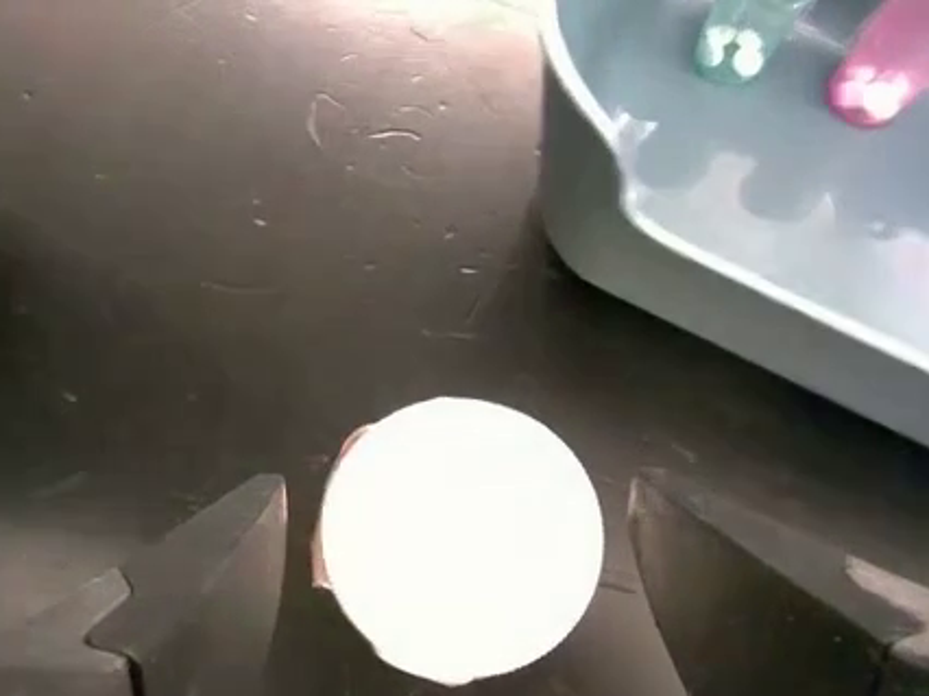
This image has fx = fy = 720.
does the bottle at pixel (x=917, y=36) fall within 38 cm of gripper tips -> Yes
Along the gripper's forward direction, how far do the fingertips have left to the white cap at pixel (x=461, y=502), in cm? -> 0.7 cm
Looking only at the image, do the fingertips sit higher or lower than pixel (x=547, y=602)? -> Higher
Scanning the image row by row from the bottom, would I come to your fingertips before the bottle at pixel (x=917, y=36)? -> Yes
